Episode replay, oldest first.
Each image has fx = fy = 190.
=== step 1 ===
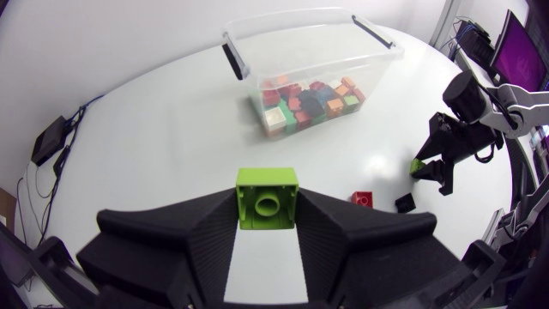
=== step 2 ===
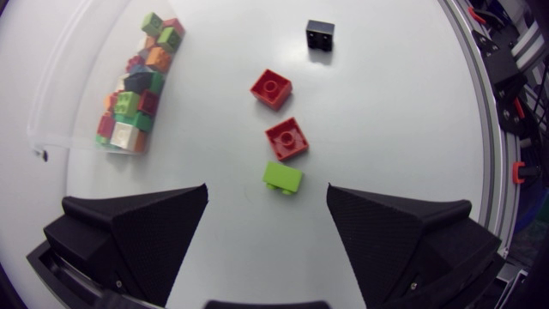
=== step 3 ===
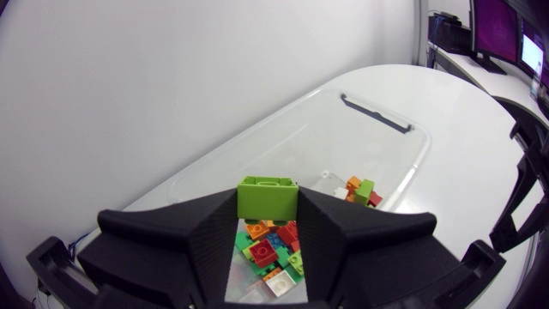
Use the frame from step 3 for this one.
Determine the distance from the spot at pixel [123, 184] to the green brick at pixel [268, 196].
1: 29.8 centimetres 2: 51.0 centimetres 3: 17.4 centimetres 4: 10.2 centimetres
2
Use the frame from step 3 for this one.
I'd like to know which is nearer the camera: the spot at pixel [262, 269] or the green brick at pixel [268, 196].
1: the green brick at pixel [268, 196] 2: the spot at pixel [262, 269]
1
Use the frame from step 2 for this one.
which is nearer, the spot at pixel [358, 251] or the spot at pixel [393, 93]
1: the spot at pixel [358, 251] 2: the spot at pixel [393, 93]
1
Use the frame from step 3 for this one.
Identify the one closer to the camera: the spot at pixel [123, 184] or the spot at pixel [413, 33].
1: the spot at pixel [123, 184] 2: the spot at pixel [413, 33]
1
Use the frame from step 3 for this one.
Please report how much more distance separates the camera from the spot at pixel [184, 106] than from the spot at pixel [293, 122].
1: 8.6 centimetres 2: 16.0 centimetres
2
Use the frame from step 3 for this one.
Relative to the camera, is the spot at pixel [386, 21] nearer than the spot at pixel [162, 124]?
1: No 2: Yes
1
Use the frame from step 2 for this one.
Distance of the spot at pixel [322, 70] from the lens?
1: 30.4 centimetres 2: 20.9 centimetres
2
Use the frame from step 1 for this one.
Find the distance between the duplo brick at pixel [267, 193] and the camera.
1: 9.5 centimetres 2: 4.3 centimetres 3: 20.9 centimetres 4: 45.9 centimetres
1
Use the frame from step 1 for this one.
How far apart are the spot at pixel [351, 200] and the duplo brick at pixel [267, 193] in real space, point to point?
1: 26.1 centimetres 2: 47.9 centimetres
1
